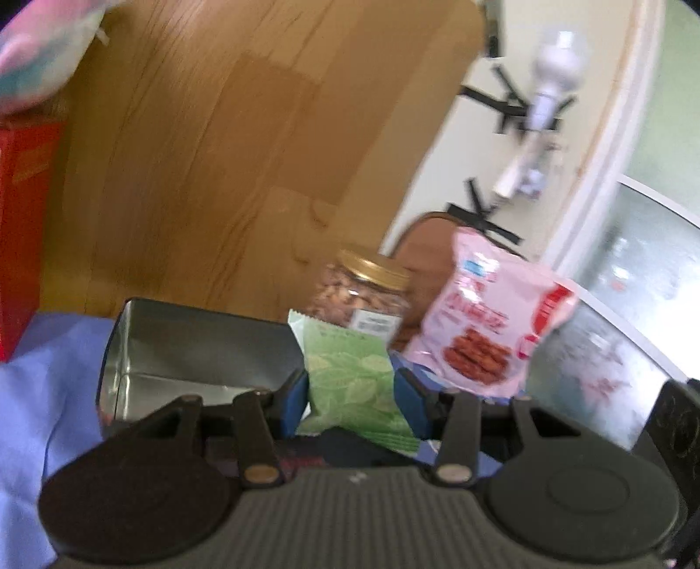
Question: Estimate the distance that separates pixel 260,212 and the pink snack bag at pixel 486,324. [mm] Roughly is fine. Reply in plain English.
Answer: From pixel 260,212 to the pink snack bag at pixel 486,324 it is 343 millimeters.

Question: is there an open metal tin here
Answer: Yes

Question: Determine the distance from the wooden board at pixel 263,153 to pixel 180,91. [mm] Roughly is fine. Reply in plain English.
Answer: A straight line from the wooden board at pixel 263,153 to pixel 180,91 would be 112 millimeters long.

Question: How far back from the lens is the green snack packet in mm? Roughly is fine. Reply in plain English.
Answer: Seen from the camera, the green snack packet lies at a depth of 146 millimeters.

